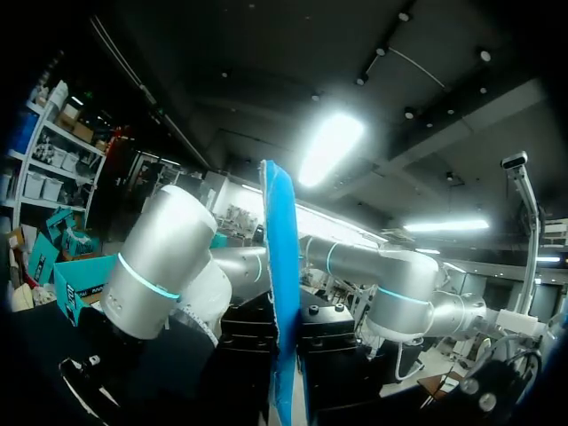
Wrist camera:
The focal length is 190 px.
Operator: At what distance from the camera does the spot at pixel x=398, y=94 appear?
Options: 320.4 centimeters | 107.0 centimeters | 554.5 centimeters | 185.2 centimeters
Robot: 107.0 centimeters
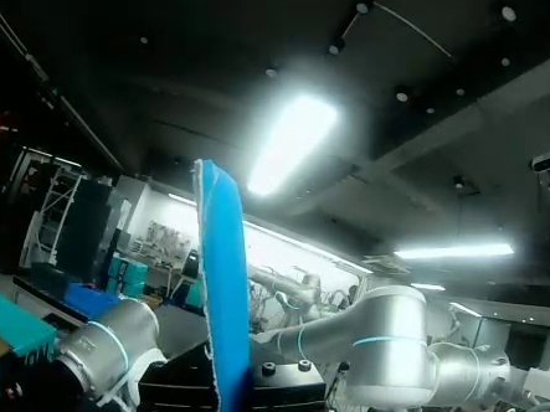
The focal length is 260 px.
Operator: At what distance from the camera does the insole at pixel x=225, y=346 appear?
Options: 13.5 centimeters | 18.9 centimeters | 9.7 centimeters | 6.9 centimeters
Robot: 6.9 centimeters
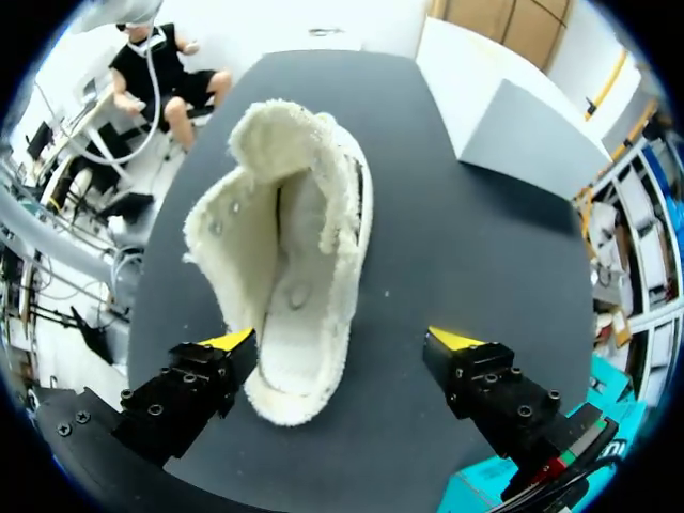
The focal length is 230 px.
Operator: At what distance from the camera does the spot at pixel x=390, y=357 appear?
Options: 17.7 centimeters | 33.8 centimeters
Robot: 17.7 centimeters
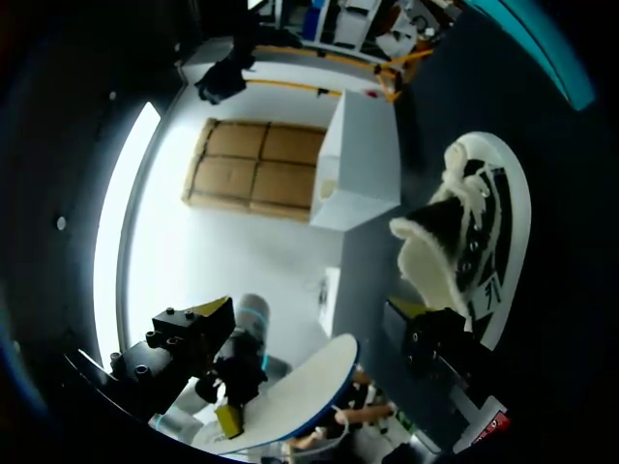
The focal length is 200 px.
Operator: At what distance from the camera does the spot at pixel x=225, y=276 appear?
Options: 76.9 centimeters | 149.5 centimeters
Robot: 149.5 centimeters
